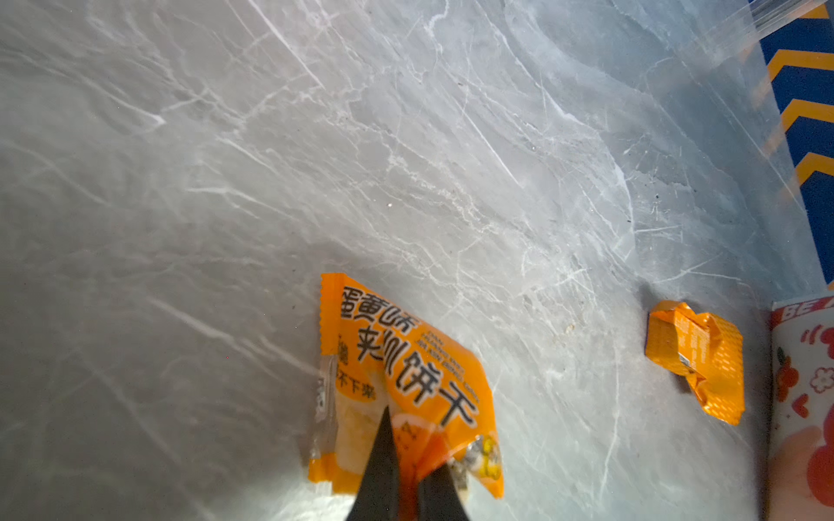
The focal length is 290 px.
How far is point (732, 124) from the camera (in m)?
0.332
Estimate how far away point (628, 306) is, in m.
0.208
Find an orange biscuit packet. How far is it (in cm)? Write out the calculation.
Position in the image: (693, 344)
Edge pixels: (655, 307), (743, 391)
Span in the image = √((743 − 655)² + (391 − 307)²) = 122 px
True span ≈ 8.1 cm
Distance from the camera = focal length × true span / span in the image = 290 × 8.1 / 122 = 19.3 cm
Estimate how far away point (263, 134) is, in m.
0.132
